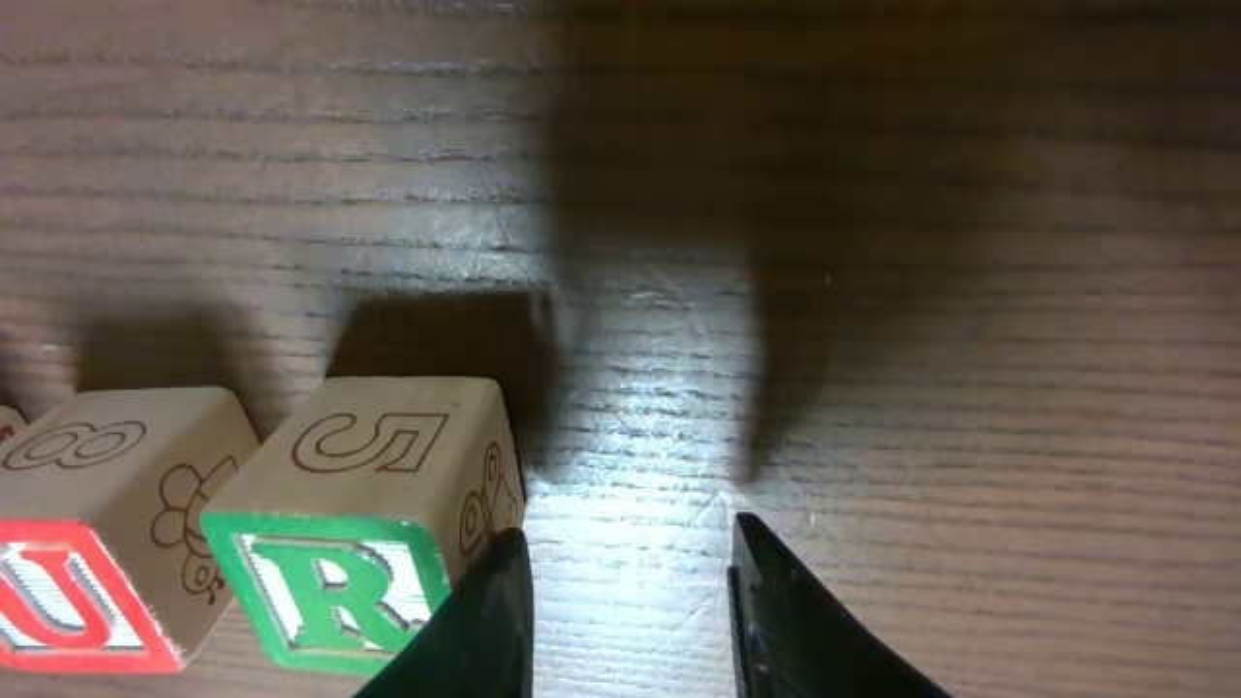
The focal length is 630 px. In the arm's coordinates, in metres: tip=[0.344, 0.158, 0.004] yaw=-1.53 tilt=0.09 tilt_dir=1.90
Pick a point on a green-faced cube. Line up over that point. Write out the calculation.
Green-faced cube: at (363, 507)
Spot straight below the gripper: (621, 511)
Offset right in the picture: about -0.029 m
Offset up in the picture: about 0.022 m
Picture right, in the arm's axes = (cos(yaw), sin(yaw)) = (cos(-1.53), sin(-1.53)) = (0.041, -0.999)
Picture up, in the arm's axes = (-sin(yaw), cos(yaw)) = (0.999, 0.041)
Move = offset right * picture right + offset up * picture up = -0.029 * (0.041, -0.999) + 0.022 * (0.999, 0.041) = (0.021, 0.030) m
Goal = tip + move = (0.344, 0.158) + (0.021, 0.030) = (0.365, 0.188) m
Length of the move = sqrt(0.021^2 + 0.030^2) = 0.037 m
Lined up already (within 0.02 m)? 0.037 >= 0.02, so no
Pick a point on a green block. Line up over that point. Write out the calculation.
Green block: at (338, 580)
Spot straight below the gripper: (621, 511)
Offset right in the picture: about -0.034 m
Offset up in the picture: about 0.011 m (measured in the arm's xy plane; from this camera angle, the point appears below the landing spot)
Picture right, in the arm's axes = (cos(yaw), sin(yaw)) = (cos(-1.53), sin(-1.53)) = (0.041, -0.999)
Picture up, in the arm's axes = (-sin(yaw), cos(yaw)) = (0.999, 0.041)
Move = offset right * picture right + offset up * picture up = -0.034 * (0.041, -0.999) + 0.011 * (0.999, 0.041) = (0.010, 0.034) m
Goal = tip + move = (0.344, 0.158) + (0.010, 0.034) = (0.354, 0.192) m
Length of the move = sqrt(0.010^2 + 0.034^2) = 0.035 m
Lined up already (within 0.02 m)? 0.035 >= 0.02, so no
